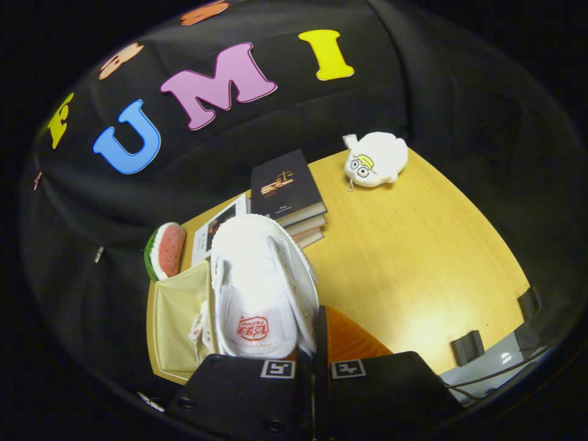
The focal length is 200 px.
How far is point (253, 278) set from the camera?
127mm

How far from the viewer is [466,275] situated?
0.27 meters

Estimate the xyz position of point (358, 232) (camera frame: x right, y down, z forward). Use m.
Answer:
(0.149, 0.031, 0.452)

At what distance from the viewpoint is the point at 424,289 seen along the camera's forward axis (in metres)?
0.30

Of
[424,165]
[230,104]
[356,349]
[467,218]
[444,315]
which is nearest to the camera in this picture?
[356,349]

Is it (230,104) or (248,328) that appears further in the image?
(230,104)

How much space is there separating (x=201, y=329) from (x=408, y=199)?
0.63m

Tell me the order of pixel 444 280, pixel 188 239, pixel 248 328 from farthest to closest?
pixel 188 239 > pixel 444 280 > pixel 248 328

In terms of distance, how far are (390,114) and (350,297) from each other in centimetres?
89.7

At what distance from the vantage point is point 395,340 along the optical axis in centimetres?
26.1

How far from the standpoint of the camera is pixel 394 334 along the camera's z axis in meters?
0.27

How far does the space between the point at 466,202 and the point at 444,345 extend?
1.263ft

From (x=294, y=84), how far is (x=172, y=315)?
88.0cm

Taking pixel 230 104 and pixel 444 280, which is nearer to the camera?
pixel 444 280

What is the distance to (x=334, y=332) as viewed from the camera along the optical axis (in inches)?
3.75

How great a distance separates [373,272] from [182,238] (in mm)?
681

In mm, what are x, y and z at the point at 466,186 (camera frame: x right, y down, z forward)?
(850, -211, 715)

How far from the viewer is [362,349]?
0.07 m

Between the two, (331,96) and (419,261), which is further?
(331,96)

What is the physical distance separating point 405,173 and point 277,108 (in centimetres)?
51.2

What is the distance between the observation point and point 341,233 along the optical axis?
0.47 metres

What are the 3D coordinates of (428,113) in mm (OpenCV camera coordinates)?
(605, -591, 650)

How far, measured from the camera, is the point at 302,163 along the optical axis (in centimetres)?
52.4
